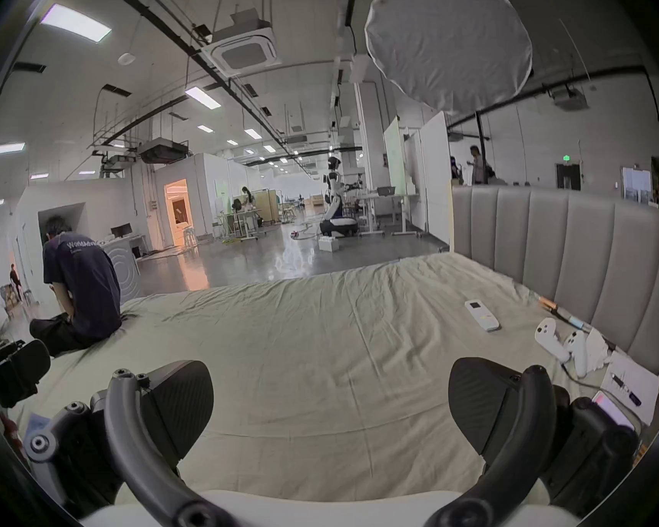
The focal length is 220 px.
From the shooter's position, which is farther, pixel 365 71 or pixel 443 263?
pixel 365 71

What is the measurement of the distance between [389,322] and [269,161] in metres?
7.160

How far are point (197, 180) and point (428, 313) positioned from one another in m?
7.502

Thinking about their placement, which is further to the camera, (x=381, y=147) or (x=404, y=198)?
(x=381, y=147)

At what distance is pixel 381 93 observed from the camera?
15.953ft

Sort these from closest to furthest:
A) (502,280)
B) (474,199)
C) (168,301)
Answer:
1. (502,280)
2. (474,199)
3. (168,301)

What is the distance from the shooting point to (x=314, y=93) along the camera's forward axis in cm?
551.8

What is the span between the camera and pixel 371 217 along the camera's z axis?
14.589 feet

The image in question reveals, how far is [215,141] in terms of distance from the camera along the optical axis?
241.15 inches

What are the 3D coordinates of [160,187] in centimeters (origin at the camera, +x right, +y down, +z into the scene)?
(-575.9, -253.7, 568.3)

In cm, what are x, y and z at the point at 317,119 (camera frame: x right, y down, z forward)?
(-41.5, -494.6, 643.4)

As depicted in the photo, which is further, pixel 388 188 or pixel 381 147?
pixel 381 147

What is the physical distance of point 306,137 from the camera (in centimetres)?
663.2

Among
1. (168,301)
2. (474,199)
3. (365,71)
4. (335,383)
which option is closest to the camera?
(335,383)

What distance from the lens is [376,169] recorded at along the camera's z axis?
5362 mm

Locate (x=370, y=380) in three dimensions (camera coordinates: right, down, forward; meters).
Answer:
(0.082, 0.237, 0.399)

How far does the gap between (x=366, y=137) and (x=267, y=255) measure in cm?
413.5

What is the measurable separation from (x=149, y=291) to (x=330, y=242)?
10.029 ft

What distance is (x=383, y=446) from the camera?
0.837 feet

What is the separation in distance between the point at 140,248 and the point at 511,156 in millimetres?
12219

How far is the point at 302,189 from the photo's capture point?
6.652 m

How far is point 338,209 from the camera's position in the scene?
4.161 meters

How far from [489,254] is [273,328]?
868mm
